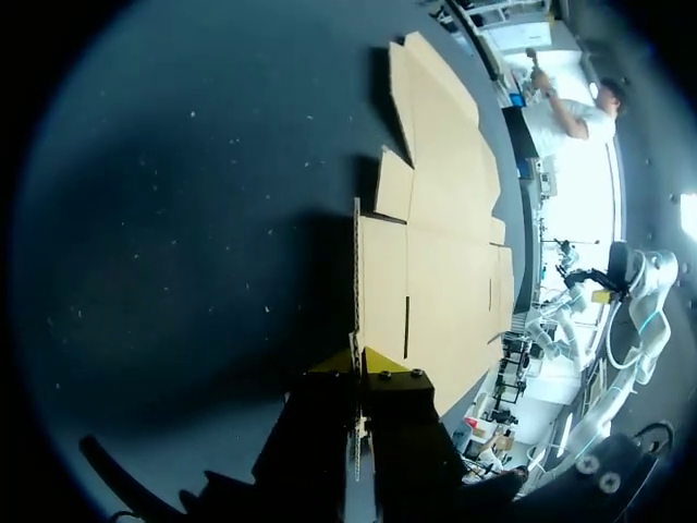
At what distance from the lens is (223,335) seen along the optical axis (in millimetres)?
75

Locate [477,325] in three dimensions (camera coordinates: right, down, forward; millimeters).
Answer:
(140, 66, 238)

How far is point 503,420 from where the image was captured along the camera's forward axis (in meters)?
3.96

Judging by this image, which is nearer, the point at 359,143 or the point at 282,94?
the point at 282,94

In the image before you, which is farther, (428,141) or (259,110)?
(428,141)

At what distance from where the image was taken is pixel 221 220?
73mm

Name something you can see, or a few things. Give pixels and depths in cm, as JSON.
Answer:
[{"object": "flat brown cardboard box", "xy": [436, 251], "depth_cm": 16.6}]

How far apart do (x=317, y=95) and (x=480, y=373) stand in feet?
1.19

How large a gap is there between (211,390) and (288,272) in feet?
0.20

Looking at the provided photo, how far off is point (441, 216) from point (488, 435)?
14.203 feet

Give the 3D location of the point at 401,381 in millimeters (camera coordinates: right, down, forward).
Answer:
(15, 39, 72)

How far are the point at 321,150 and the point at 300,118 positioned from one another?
2.0 cm

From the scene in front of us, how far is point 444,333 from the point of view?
184 mm

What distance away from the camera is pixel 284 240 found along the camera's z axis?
0.09 meters

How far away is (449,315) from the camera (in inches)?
7.35

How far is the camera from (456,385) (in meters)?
0.22

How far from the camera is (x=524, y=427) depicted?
356.8 centimetres

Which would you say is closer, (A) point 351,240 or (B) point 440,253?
(A) point 351,240
